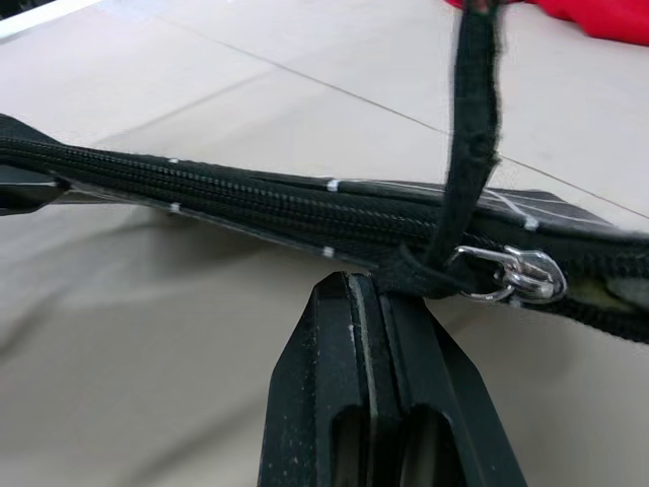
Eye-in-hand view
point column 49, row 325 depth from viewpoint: 175 mm
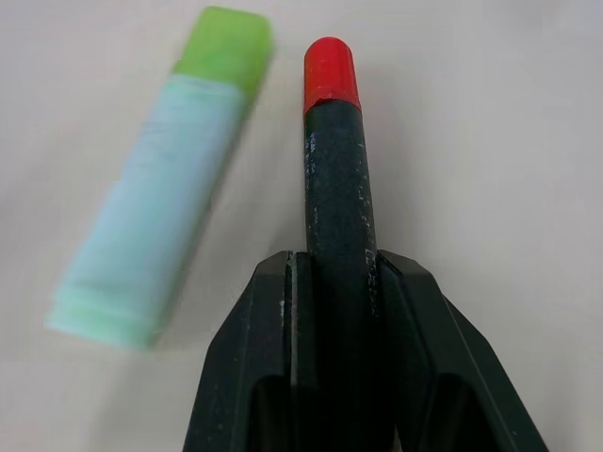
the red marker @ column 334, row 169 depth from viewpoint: 95 mm
